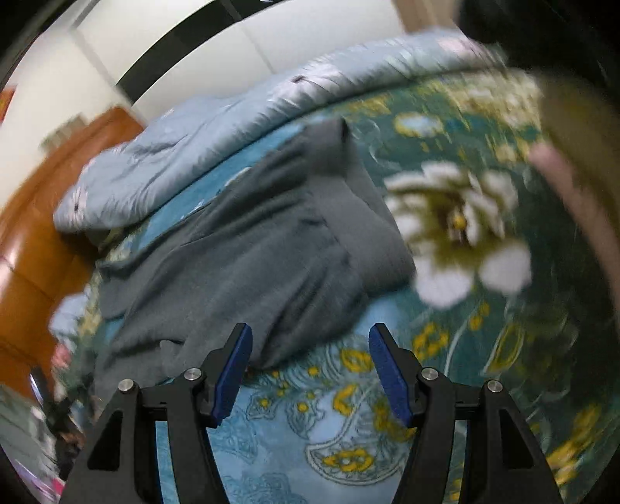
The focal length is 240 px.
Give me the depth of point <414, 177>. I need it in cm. 22
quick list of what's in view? Grey garment, floral bedding, light blue quilt, wooden bed end, gripper jaws
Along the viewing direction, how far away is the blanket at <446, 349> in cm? 12
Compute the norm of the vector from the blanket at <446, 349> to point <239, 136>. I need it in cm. 57
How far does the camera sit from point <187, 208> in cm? 47
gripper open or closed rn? Open, jaws apart
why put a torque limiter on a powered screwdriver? It stops the driver from overtightening and stripping or breaking the screw.
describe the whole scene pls A dark grey piece of clothing lies spread on a bed with green and blue floral bedding. A pale blue quilt is bunched up along the far side, with brown wood at the left and white panels behind. Black gripper jaws with blue pads reach in from the bottom of the frame.
